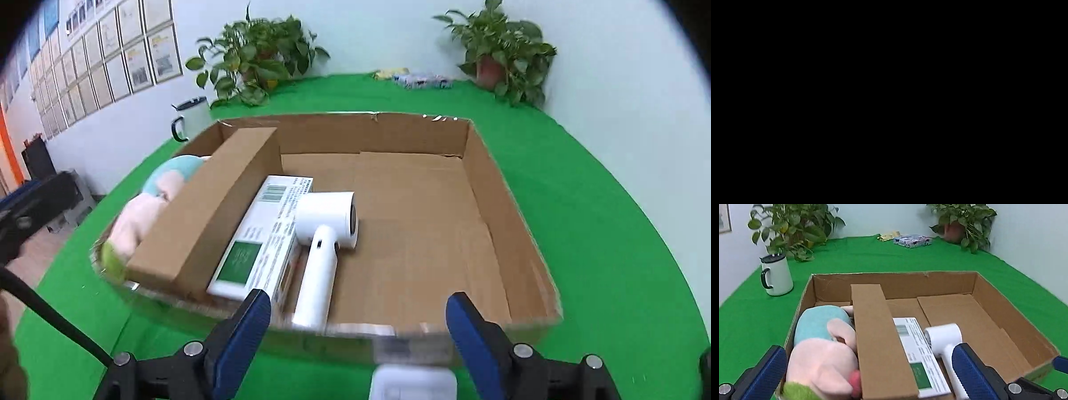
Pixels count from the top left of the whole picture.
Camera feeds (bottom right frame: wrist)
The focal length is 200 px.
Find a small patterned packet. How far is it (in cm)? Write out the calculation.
Pixel: (912, 241)
Edges: (892, 242), (931, 242)
Span in the image = 931 − 892 = 39 px
Physical span ≈ 21.2 cm
Depth = focal length × physical span ÷ span in the image = 200 × 21.2 ÷ 39 = 108.7 cm
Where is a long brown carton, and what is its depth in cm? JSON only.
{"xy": [881, 348], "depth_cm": 24.4}
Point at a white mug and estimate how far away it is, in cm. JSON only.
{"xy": [775, 275], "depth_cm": 52.9}
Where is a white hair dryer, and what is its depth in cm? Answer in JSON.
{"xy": [946, 341], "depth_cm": 30.1}
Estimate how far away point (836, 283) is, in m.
0.49
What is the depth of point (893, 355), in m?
0.23
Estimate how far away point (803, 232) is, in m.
0.89
